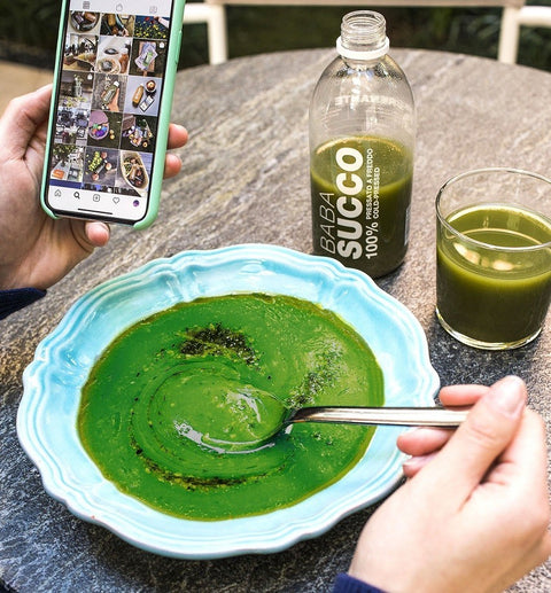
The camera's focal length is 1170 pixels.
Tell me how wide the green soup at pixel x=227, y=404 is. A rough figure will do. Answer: 19 centimetres
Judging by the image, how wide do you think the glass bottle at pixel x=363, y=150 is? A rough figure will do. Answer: 7 centimetres
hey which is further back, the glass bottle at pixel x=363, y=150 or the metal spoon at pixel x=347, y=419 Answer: The glass bottle
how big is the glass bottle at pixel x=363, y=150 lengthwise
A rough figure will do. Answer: 18 centimetres
